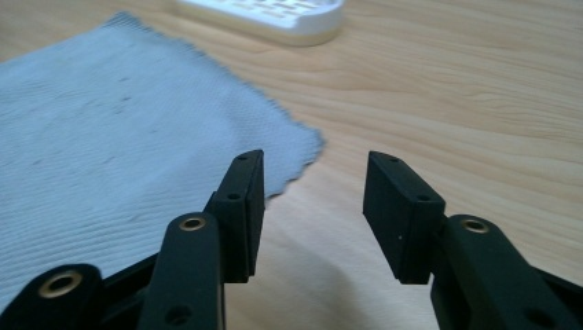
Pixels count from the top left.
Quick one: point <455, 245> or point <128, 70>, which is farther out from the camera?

Point <128, 70> lies farther out.

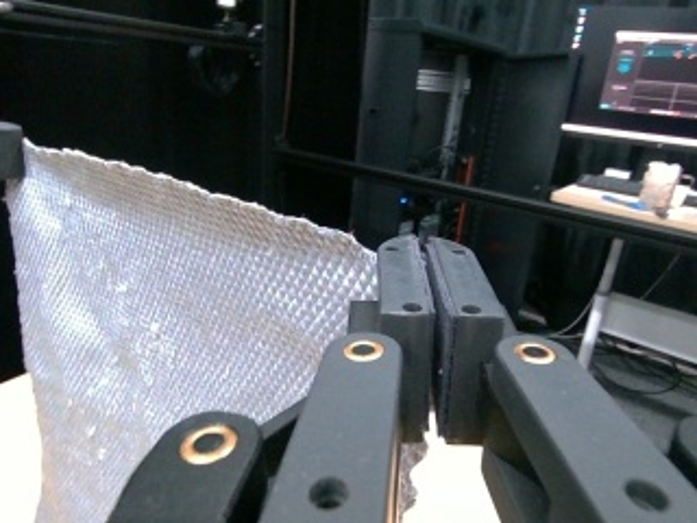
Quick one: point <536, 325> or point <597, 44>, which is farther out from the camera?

Point <536, 325> lies farther out.

